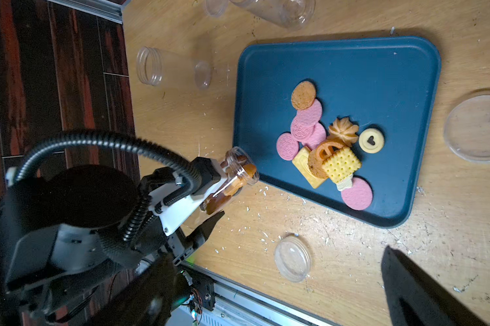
(1) how far do I still have to push forward to be even with the jar at [235, 175]
Solution: about 17.8 cm
(2) Is the tray at [382, 81] on the left or right of the gripper as seen in the photo?
Solution: right
(3) Is the jar at [235, 175] rightward of where the gripper currently is? (Y/N)
Solution: N
(4) In image space from the wrist cam, does the gripper go up or down toward the tray at [382, 81]?
Solution: up
